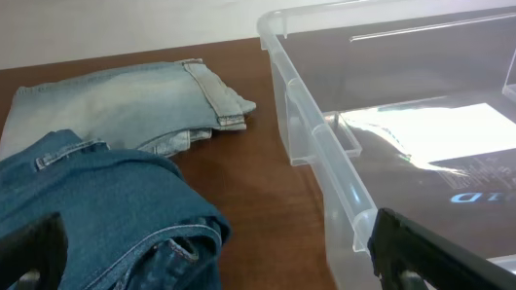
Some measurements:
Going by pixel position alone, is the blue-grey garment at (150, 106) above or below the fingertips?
above
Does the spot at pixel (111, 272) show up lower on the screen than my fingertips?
yes
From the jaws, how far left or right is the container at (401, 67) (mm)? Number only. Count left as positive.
-201
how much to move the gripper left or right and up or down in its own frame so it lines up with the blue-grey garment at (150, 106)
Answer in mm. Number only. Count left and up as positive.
+89, -88
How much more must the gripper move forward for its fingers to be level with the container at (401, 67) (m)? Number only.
0.272
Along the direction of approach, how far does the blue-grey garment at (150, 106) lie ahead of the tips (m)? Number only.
0.281
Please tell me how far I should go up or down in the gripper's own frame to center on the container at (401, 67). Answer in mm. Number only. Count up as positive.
-35
